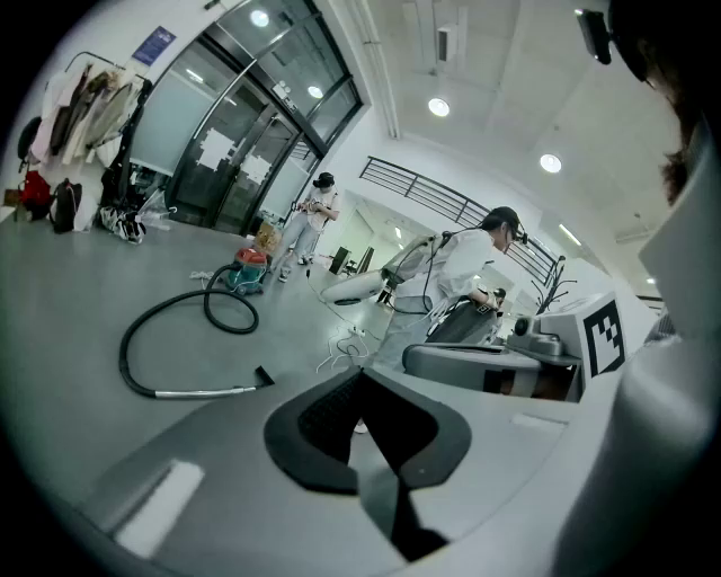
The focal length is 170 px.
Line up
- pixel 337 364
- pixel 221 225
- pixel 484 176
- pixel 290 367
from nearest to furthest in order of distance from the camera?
pixel 290 367, pixel 337 364, pixel 221 225, pixel 484 176

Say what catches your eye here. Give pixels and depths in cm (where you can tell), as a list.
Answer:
- wand [208,391]
- nozzle [264,378]: 83.6 cm

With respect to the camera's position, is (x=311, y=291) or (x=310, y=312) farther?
(x=311, y=291)

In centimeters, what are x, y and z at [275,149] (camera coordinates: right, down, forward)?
(-160.3, -259.5, 252.0)

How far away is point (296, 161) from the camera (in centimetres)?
320.9

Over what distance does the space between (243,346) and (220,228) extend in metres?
2.777

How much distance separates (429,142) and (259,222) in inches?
201.87

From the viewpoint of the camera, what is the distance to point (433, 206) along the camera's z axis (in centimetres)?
406.7

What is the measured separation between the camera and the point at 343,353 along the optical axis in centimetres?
157.6

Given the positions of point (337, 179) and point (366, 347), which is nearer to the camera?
point (366, 347)

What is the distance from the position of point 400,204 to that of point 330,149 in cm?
228.8

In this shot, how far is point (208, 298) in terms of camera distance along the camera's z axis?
1.035 meters

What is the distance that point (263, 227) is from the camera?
317.3 centimetres

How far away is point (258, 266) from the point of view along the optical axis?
1434 millimetres

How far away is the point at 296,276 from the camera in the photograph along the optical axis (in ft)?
9.382

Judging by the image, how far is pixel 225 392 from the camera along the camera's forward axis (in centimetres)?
62.1

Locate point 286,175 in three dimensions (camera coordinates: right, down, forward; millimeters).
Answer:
(-1585, -2399, 3146)

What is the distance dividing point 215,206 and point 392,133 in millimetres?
5286
